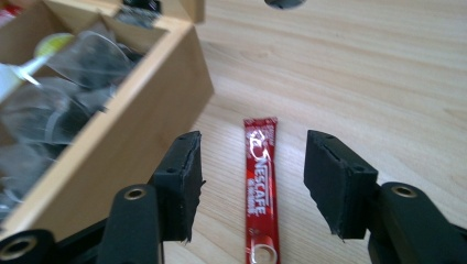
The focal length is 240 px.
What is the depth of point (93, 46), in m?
0.161
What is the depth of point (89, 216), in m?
0.135
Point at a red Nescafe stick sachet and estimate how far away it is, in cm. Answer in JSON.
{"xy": [260, 128], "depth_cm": 18.9}
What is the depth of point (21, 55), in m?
0.201
